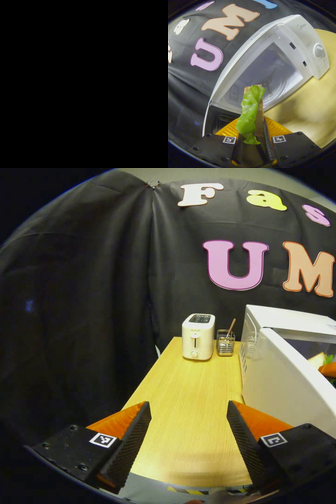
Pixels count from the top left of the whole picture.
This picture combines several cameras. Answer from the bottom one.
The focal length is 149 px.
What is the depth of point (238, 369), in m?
0.53
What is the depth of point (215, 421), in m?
0.32
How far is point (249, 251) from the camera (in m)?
0.55
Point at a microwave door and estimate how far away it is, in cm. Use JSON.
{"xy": [297, 387], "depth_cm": 16.5}
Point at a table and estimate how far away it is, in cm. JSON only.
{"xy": [190, 392], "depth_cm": 42.3}
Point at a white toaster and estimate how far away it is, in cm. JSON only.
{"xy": [198, 343], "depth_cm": 55.3}
